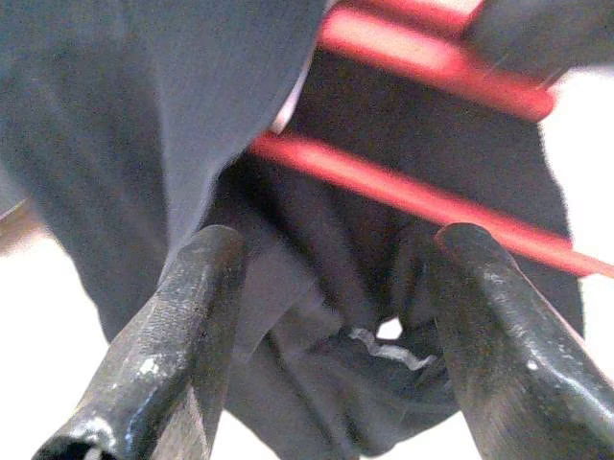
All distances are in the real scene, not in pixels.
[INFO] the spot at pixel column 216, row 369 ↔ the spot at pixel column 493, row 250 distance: 5.5 cm
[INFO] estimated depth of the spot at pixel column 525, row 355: 5.7 cm
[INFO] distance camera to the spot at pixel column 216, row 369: 7.1 cm
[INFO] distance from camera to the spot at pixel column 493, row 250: 7.0 cm
